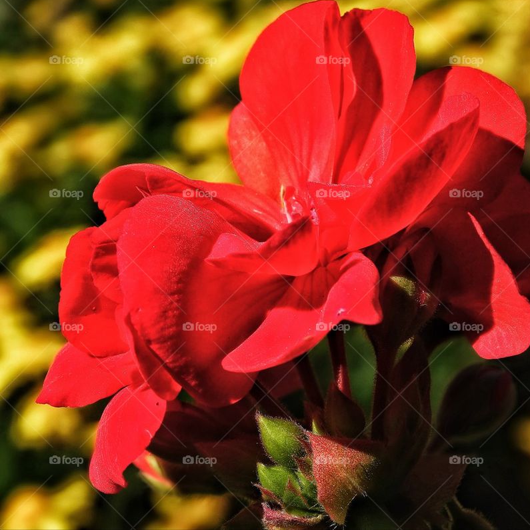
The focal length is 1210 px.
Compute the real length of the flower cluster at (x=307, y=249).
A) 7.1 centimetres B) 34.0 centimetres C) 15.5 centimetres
A)
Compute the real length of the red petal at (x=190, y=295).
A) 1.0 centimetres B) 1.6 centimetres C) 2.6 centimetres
C)
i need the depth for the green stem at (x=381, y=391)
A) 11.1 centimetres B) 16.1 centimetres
B)
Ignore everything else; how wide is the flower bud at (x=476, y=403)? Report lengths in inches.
0.4 inches
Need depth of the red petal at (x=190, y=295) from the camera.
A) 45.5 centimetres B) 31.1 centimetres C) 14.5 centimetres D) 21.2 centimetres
C)
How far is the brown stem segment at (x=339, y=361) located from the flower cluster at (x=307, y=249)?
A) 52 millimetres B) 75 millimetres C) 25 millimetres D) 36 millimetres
C)
